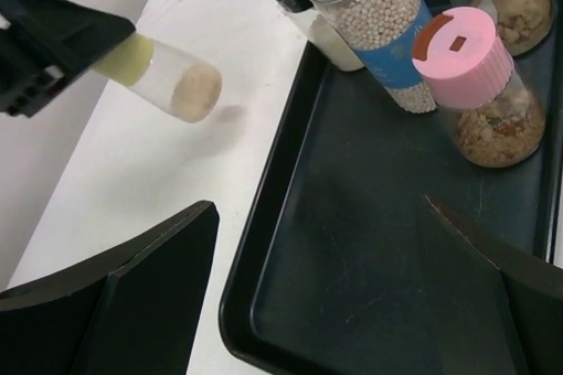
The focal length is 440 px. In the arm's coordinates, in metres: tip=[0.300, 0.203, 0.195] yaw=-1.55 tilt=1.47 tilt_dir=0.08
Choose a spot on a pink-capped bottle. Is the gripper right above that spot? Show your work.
Pink-capped bottle: pixel (496, 120)
Spot straight below the gripper: (473, 307)
Offset right in the image ≈ 0.049 m
Offset up in the image ≈ 0.090 m
Image right, in the arm's axes = (cos(yaw), sin(yaw)) = (cos(-1.55), sin(-1.55)) = (0.021, -1.000)
Image up, in the arm's axes = (-sin(yaw), cos(yaw)) = (1.000, 0.021)
Move = offset right × image right + offset up × image up = 0.049 × (0.021, -1.000) + 0.090 × (1.000, 0.021) = (0.091, -0.047) m
Target = tip + move = (0.300, 0.203) + (0.091, -0.047) = (0.391, 0.156) m
Distance to move = √(0.091² + (-0.047)²) = 0.102 m
Lined up (within 0.02 m)? 0.102 ≥ 0.02, so no
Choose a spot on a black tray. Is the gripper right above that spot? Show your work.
Black tray: pixel (324, 308)
Spot straight below the gripper: (473, 307)
Offset right in the image ≈ -0.112 m
Offset up in the image ≈ 0.015 m
Image right, in the arm's axes = (cos(yaw), sin(yaw)) = (cos(-1.55), sin(-1.55)) = (0.021, -1.000)
Image up, in the arm's axes = (-sin(yaw), cos(yaw)) = (1.000, 0.021)
Move = offset right × image right + offset up × image up = -0.112 × (0.021, -1.000) + 0.015 × (1.000, 0.021) = (0.013, 0.112) m
Target = tip + move = (0.300, 0.203) + (0.013, 0.112) = (0.313, 0.315) m
Distance to move = √(0.013² + 0.112²) = 0.113 m
Lined up (within 0.02 m)? 0.113 ≥ 0.02, so no
